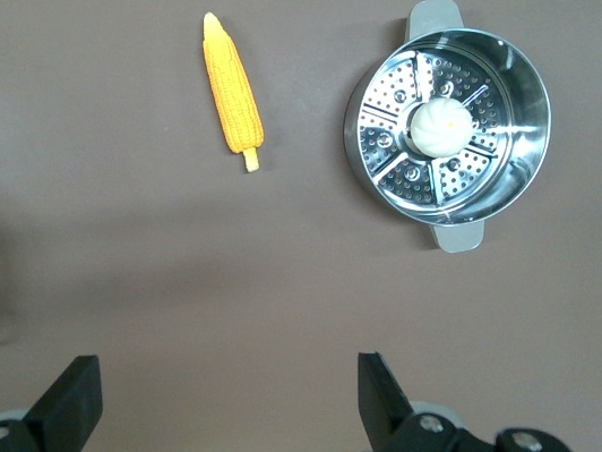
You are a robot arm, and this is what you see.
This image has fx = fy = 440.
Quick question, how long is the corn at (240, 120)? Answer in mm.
206mm
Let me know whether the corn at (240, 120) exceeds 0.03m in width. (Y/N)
Y
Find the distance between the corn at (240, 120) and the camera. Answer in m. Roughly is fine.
0.55m
